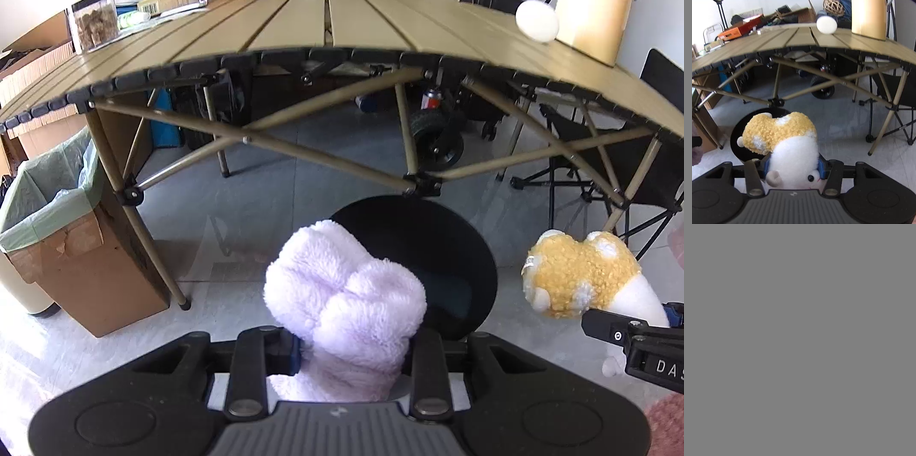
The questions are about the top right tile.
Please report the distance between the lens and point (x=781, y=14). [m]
0.812 metres
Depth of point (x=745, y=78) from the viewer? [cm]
85.0 centimetres
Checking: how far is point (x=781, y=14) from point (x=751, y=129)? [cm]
106.5 centimetres
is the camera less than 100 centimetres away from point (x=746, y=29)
Yes
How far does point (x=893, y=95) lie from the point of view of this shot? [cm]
50.1 centimetres
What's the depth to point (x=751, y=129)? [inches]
5.6 inches
